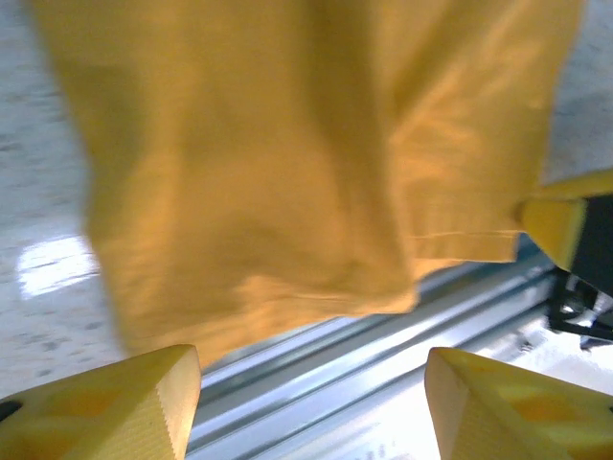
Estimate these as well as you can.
In camera coordinates, the spot at x=601, y=168 has a depth of ten inches.
The photo places the spot at x=219, y=311 at a depth of six inches.
From the viewpoint of this photo, the spot at x=64, y=213 is five inches away.
